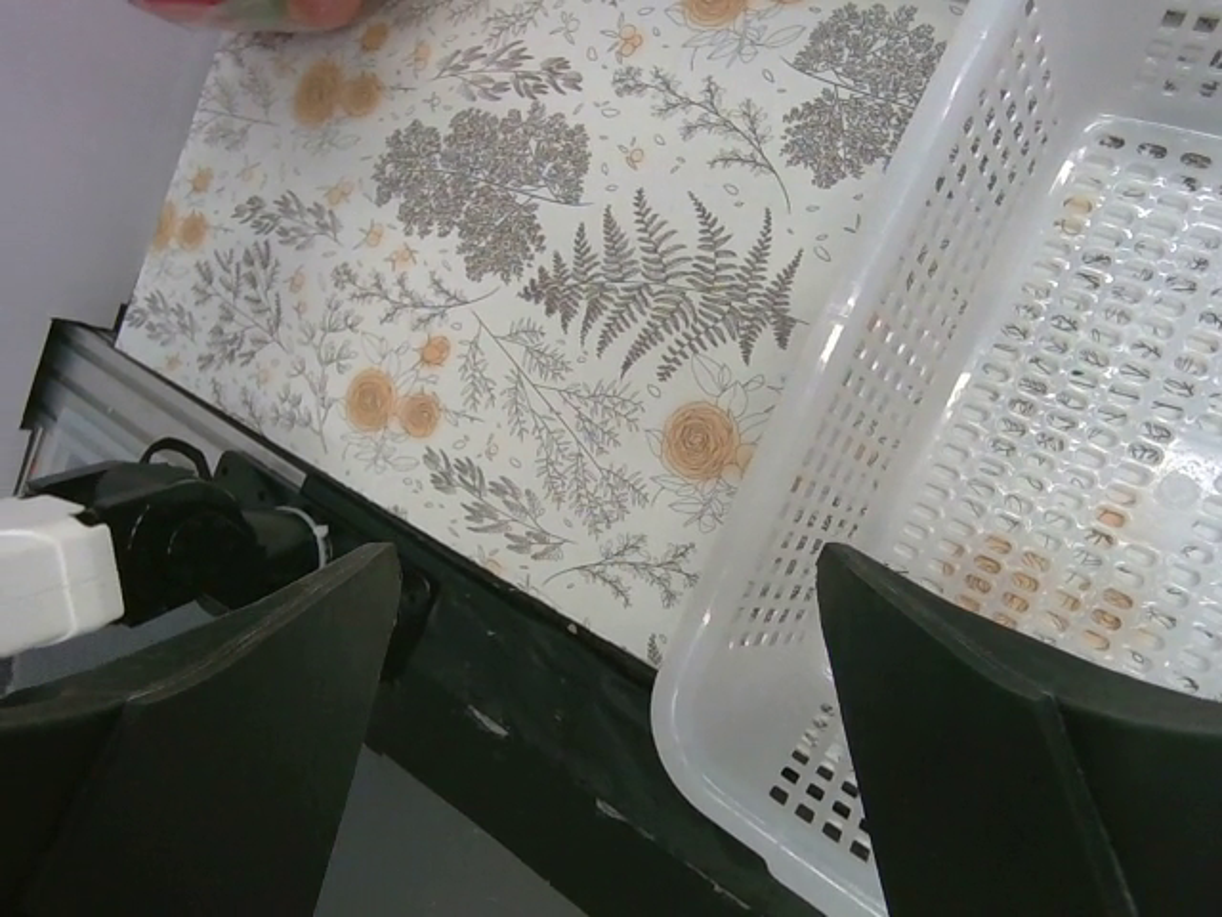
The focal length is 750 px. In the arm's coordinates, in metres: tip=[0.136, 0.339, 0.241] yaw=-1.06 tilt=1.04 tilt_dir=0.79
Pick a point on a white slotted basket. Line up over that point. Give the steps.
White slotted basket: at (999, 419)
Spot straight below the gripper: (766, 555)
Offset right in the picture ~ 0.081 m
Offset up in the picture ~ 0.058 m
Picture right, in the arm's axes = (cos(yaw), sin(yaw)) = (cos(-1.06), sin(-1.06)) = (0.489, -0.872)
Picture up, in the arm's axes = (-sin(yaw), cos(yaw)) = (0.872, 0.489)
Move = offset right * picture right + offset up * picture up = 0.081 * (0.489, -0.872) + 0.058 * (0.872, 0.489) = (0.090, -0.042) m
Goal = tip + move = (0.136, 0.339) + (0.090, -0.042) = (0.226, 0.297) m
Distance to move = sqrt(0.090**2 + (-0.042)**2) = 0.099 m
Lined up already (within 0.02 m)? 0.099 >= 0.02, so no
